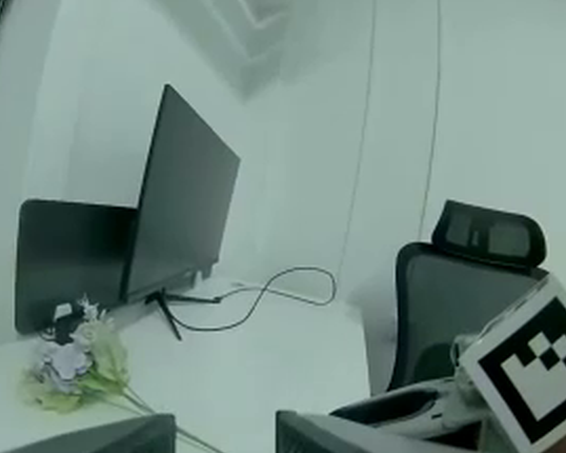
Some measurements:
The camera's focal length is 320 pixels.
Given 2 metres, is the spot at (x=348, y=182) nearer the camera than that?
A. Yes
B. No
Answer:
A
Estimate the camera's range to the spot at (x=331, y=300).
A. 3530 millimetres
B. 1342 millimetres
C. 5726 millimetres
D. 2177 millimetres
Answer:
B
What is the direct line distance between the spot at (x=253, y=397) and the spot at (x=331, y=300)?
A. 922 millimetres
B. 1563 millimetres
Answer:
A
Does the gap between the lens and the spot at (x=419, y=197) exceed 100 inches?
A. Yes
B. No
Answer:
B
